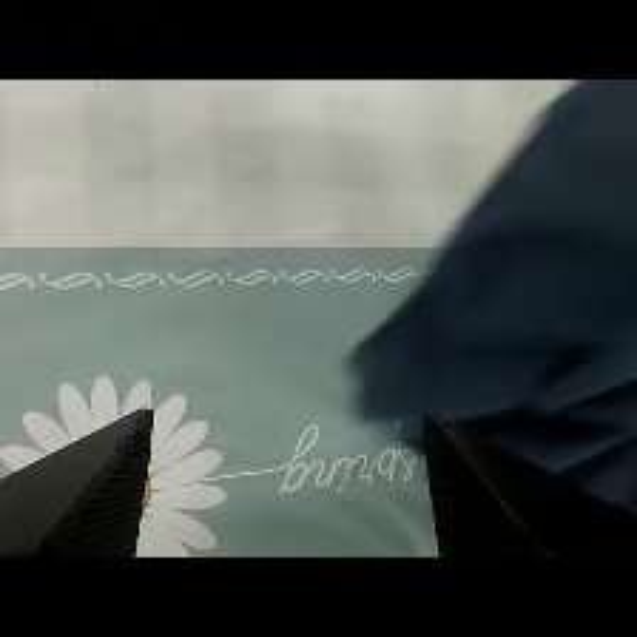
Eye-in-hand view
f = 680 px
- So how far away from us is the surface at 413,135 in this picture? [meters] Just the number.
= 0.484
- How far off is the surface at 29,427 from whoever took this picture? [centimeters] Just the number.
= 35.0
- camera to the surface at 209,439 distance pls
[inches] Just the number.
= 15.2
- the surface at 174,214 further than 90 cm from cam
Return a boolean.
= False
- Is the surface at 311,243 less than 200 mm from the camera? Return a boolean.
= False
